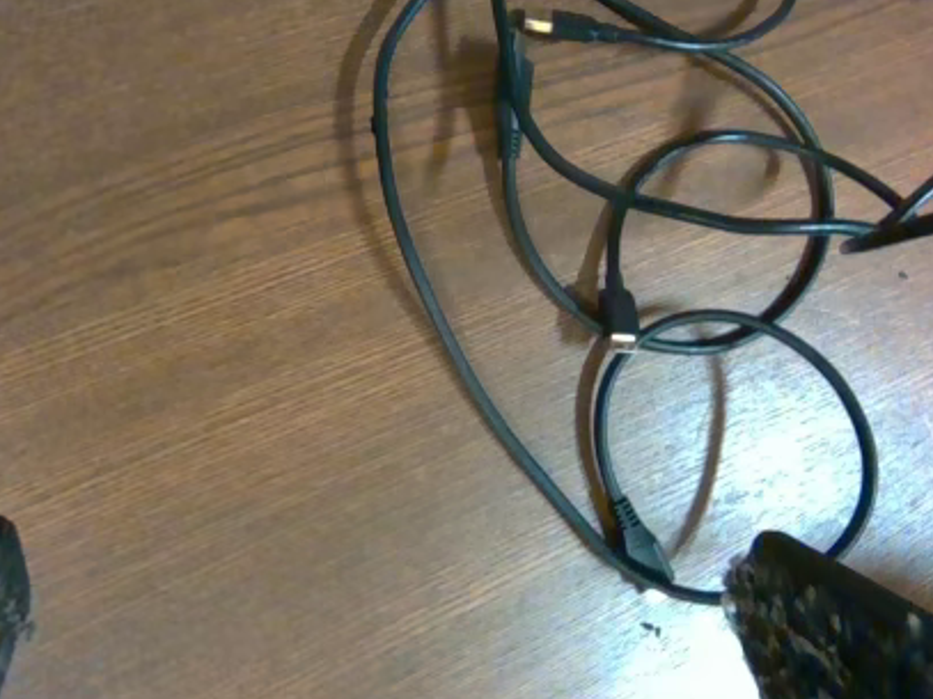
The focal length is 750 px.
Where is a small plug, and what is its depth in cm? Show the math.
Position in the image: (643, 551)
Edge pixels: (610, 505), (664, 578)
Apparent span = √((664 - 610)² + (578 - 505)²) = 91 px
Actual span ≈ 3.9 cm
Depth = focal length × actual span / apparent span = 750 × 3.9 / 91 = 32.1 cm
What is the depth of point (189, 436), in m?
0.277
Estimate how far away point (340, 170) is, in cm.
30.4
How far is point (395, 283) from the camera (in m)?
0.303
